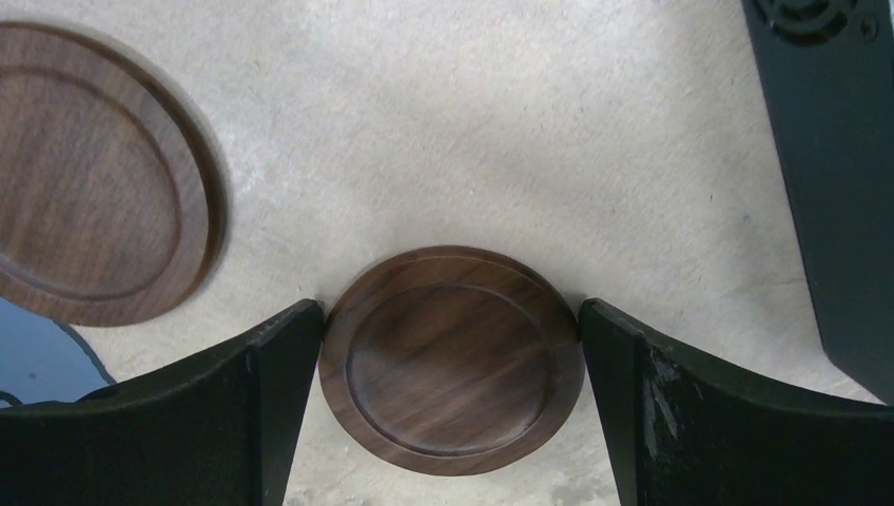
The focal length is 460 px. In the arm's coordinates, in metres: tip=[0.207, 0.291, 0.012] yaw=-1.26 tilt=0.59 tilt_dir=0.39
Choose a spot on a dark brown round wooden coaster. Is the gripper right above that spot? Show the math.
Dark brown round wooden coaster: at (451, 357)
Where the gripper would land: (450, 307)
Error right in the picture ≈ 0.000 m
Error up in the picture ≈ -0.016 m
Picture right, in the arm's axes = (cos(yaw), sin(yaw)) = (cos(-1.26), sin(-1.26)) = (0.306, -0.952)
Picture up, in the arm's axes = (-sin(yaw), cos(yaw)) = (0.952, 0.306)
Move = error right × picture right + error up × picture up = 0.000 × (0.306, -0.952) + (-0.016) × (0.952, 0.306) = (-0.015, -0.005) m
Goal = tip + move = (0.207, 0.291) + (-0.015, -0.005) = (0.192, 0.286) m
Length of the move = √((-0.015)² + (-0.005)²) = 0.016 m
Lined up (within 0.02 m)? 0.016 < 0.02, so yes
